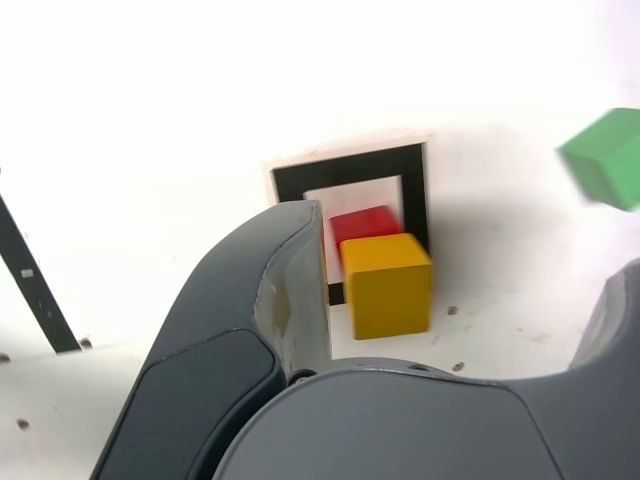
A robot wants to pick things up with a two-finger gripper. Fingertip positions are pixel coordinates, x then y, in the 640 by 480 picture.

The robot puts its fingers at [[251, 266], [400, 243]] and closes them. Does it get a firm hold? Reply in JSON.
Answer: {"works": false, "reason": "finger_hits_object"}

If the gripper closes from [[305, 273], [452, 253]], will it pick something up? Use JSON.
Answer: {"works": true}

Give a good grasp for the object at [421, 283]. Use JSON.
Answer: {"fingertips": [[324, 285], [435, 263]]}

